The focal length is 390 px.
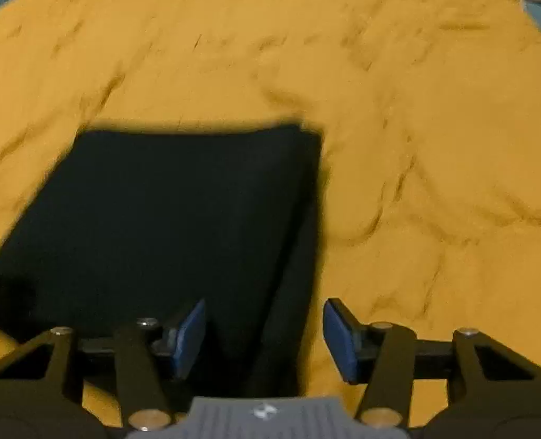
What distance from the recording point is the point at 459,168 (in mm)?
272

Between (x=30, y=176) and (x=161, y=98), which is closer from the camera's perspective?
(x=30, y=176)

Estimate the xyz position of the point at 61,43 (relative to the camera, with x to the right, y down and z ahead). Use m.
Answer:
(-0.383, -0.323, 0.607)

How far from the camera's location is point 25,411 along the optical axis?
5.2cm

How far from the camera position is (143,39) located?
0.556 meters

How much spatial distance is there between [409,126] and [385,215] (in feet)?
0.399

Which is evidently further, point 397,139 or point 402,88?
point 402,88

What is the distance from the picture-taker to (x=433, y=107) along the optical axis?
349 mm

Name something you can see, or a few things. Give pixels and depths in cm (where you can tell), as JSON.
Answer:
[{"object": "wrinkled yellow bedspread", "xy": [429, 122], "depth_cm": 32.7}, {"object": "pants", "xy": [165, 217]}]

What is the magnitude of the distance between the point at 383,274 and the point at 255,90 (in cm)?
24.0

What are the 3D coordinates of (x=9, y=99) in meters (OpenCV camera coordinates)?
(-0.370, -0.170, 0.458)

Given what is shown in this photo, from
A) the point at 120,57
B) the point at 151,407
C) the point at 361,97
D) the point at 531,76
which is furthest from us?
the point at 120,57

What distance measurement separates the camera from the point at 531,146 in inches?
11.68

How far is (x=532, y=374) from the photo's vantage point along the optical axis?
6.5 centimetres

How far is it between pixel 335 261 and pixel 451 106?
239mm

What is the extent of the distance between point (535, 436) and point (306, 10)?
0.647 meters

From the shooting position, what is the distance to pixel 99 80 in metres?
0.454

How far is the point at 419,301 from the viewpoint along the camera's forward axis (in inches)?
7.55
